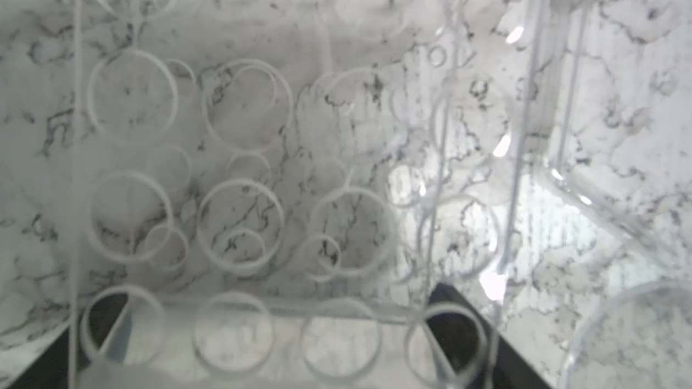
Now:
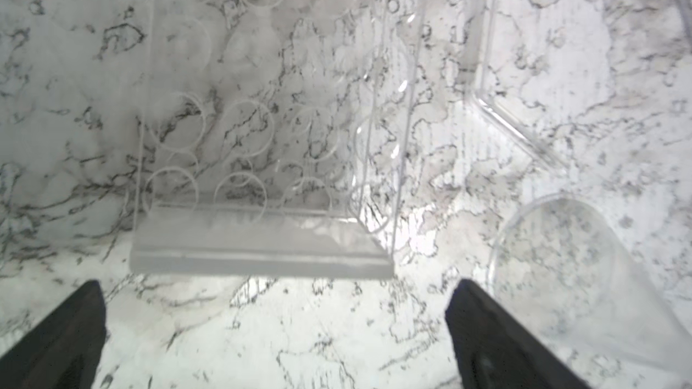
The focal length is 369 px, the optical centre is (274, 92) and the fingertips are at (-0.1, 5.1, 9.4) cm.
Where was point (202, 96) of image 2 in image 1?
[179, 195]
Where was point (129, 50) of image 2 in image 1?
[80, 142]
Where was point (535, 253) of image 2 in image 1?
[622, 354]
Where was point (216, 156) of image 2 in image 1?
[204, 266]
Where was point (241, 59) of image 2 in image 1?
[229, 143]
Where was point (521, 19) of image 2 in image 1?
[615, 61]
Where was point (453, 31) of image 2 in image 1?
[521, 84]
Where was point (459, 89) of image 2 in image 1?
[526, 160]
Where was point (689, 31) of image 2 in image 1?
out of view
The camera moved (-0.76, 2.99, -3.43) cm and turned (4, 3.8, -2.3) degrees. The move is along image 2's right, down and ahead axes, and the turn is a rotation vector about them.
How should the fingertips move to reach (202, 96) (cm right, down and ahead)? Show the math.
In image 1: (179, 195)
Lens distortion: small
Without the rotation = (179, 195) rotated by (-4, -3.8, 2.3) degrees = (145, 221)
Parallax in y = 221 - 96 = 125 px
Pixels from centre = 221 - 92 = 129 px
Depth = (focal length × move down - pixels from centre × move ahead) / parallax = (369 × 2.99 - 129 × (-3.43)) / 125 = (1103.31 - (-442.47)) / 125 = 1545.78 / 125 = 12.4 cm
Right of the camera = (x - centre x) × depth / focal length = (202 - 274) × 12.4 / 369 = -2.4 cm
Down from the camera = (y - centre y) × depth / focal length = (96 - 92) × 12.4 / 369 = 0.1 cm
From the fingertips = (right, down, depth) - fingertips = (-2.4, 0.1, 12.4) - (-0.1, 5.1, 9.4) = (-2.3, -5.0, 3.0) cm
Would closing now pinch that exact spot? no
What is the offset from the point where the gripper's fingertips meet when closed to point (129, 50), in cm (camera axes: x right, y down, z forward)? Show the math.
In image 1: (80, 142)
Lens distortion: small
Without the rotation = (80, 142) rotated by (-4, -3.8, 2.3) degrees = (43, 162)
Parallax in y = 162 - 50 = 112 px
Pixels from centre = 162 - 92 = 70 px
Depth = (focal length × move down - pixels from centre × move ahead) / parallax = (369 × 2.99 - 70 × (-3.43)) / 112 = (1103.31 - (-240.1)) / 112 = 1343.41 / 112 = 12.0 cm
Right of the camera = (x - centre x) × depth / focal length = (129 - 274) × 12.0 / 369 = -4.7 cm
Down from the camera = (y - centre y) × depth / focal length = (50 - 92) × 12.0 / 369 = -1.4 cm
From the fingertips = (right, down, depth) - fingertips = (-4.7, -1.4, 12.0) - (-0.1, 5.1, 9.4) = (-4.6, -6.5, 2.6) cm
Would closing now pinch that exact spot? no
